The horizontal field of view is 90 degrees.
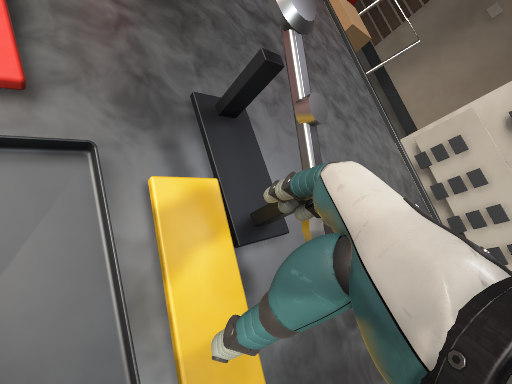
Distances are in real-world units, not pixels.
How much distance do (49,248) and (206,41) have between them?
0.423 meters

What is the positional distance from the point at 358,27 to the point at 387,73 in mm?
3108

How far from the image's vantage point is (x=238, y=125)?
1.371ft

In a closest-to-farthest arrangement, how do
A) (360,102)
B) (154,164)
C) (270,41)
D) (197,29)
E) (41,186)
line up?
1. (41,186)
2. (154,164)
3. (197,29)
4. (270,41)
5. (360,102)

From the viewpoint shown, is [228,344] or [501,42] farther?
[501,42]

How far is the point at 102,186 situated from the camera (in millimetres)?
246

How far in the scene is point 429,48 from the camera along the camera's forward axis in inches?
160.02

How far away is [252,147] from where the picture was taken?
418mm

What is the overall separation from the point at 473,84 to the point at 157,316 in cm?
502.5

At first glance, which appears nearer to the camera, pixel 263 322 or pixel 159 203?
pixel 263 322

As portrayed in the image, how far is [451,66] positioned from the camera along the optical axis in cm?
387.9

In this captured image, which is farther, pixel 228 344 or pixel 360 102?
pixel 360 102

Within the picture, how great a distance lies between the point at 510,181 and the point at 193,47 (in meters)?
1.595

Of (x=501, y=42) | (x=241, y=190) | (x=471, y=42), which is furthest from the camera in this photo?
(x=471, y=42)

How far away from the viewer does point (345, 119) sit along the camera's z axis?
0.739 meters

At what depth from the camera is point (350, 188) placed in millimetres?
109

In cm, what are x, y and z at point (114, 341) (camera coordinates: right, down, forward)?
(-12.1, 12.8, 22.0)

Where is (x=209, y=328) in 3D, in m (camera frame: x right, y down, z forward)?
(-0.047, 0.139, 0.262)

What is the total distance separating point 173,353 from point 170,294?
0.179 ft

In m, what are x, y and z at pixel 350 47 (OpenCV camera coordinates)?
(0.381, -0.583, 1.036)

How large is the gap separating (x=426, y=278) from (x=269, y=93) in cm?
52.5

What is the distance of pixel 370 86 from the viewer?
0.989 m

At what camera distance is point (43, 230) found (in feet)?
0.721
